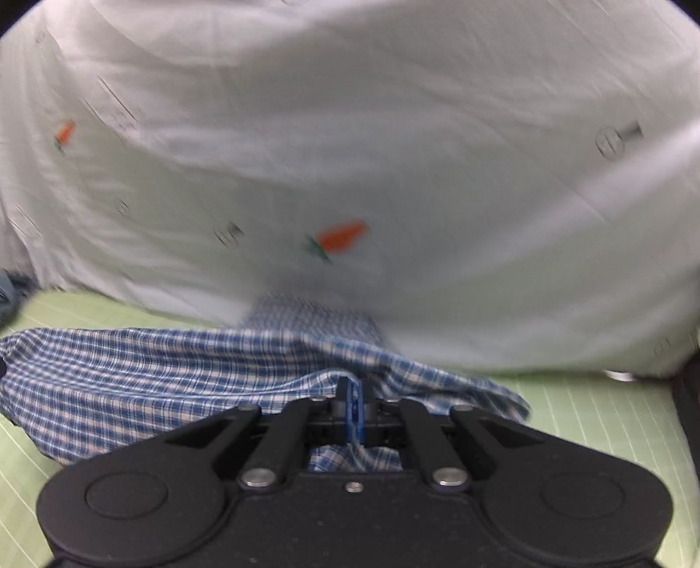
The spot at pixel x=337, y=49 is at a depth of 18.7 cm.
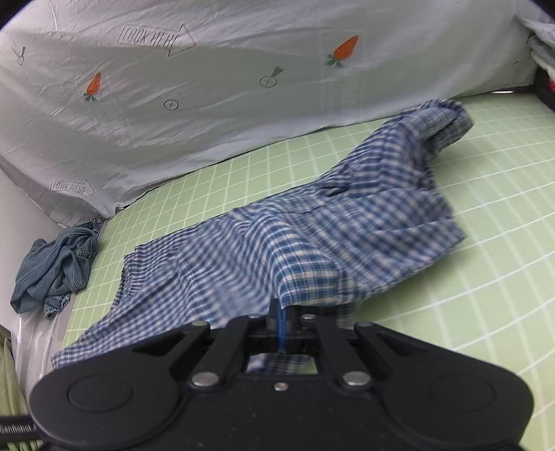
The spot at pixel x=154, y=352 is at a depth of 6.8 cm.
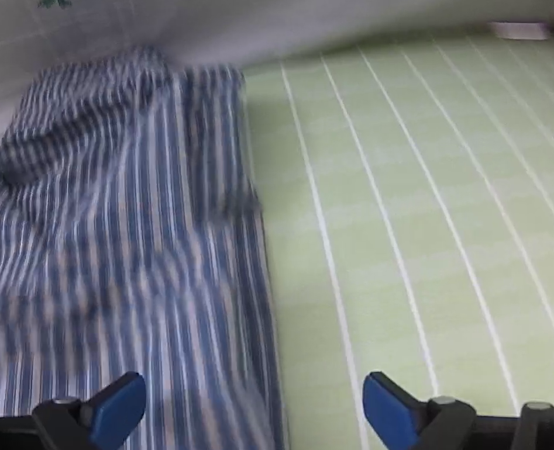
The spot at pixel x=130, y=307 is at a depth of 20.6 cm.
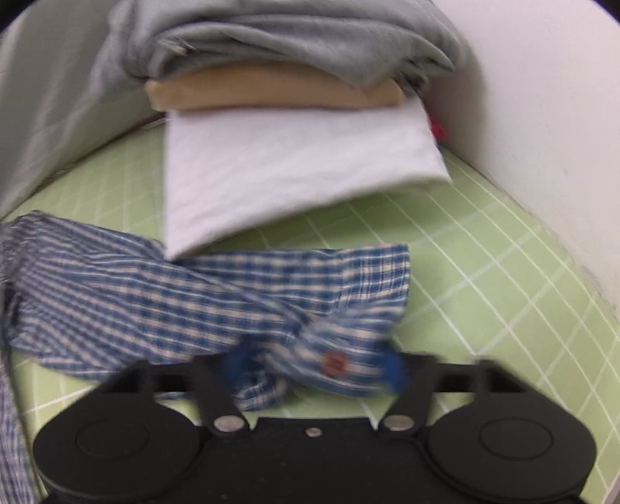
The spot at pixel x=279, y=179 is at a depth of 16.4 cm.
